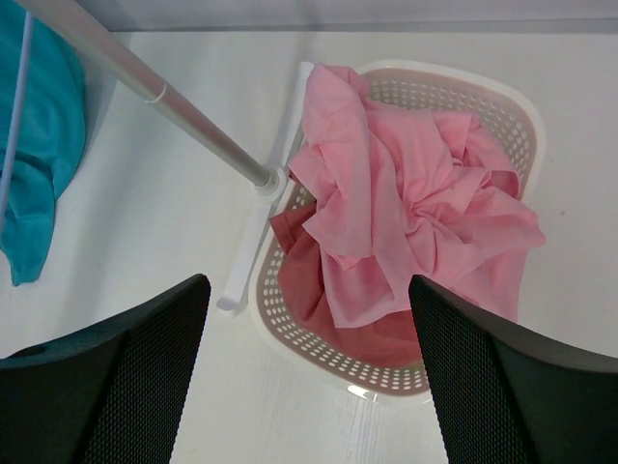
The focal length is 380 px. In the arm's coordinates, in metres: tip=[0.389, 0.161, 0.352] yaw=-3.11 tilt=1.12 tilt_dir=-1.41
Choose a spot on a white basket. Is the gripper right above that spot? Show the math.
White basket: pixel (443, 75)
Going straight down, the gripper lands at: (372, 299)
Error right in the picture ~ 0.082 m
Error up in the picture ~ 0.237 m
Picture right, in the arm's axes = (cos(yaw), sin(yaw)) = (cos(-3.11), sin(-3.11)) = (-1.000, -0.032)
Picture up, in the arm's axes = (-sin(yaw), cos(yaw)) = (0.032, -1.000)
Move = error right * picture right + error up * picture up = 0.082 * (-1.000, -0.032) + 0.237 * (0.032, -1.000) = (-0.074, -0.240) m
Goal = tip + move = (0.389, 0.161) + (-0.074, -0.240) = (0.315, -0.079) m
Length of the move = sqrt((-0.074)**2 + (-0.240)**2) = 0.251 m
Lined up (within 0.02 m)? 0.251 >= 0.02, so no
